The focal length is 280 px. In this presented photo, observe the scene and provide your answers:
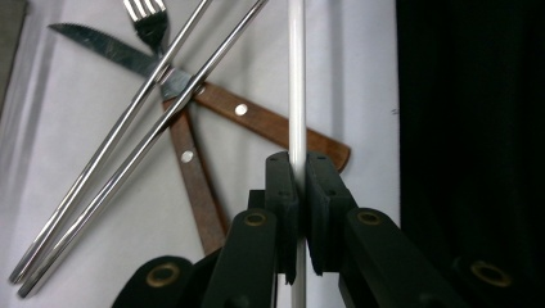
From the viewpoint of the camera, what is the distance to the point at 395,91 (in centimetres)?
15.4

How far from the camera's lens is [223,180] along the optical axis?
0.16 m

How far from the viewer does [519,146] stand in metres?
0.19

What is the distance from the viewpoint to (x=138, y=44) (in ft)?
0.59

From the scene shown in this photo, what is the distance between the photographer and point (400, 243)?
2.37 inches

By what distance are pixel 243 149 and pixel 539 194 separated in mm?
189

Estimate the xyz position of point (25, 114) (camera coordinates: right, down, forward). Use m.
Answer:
(-0.160, -0.026, 0.179)

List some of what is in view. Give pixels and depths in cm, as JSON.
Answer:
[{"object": "thin rod", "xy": [296, 96], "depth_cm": 9.4}]

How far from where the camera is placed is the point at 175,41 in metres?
0.17

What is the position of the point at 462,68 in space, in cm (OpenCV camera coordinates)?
(14.4, -6.5, 20.9)

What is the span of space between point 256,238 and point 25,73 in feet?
0.71

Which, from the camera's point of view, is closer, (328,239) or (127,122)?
(328,239)

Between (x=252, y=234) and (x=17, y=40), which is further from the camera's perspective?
(x=17, y=40)

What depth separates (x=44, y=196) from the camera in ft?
0.55

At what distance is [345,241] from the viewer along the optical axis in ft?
0.25

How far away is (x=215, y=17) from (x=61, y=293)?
18.5cm

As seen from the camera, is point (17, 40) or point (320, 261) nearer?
point (320, 261)

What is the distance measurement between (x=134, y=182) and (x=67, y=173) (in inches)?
1.76
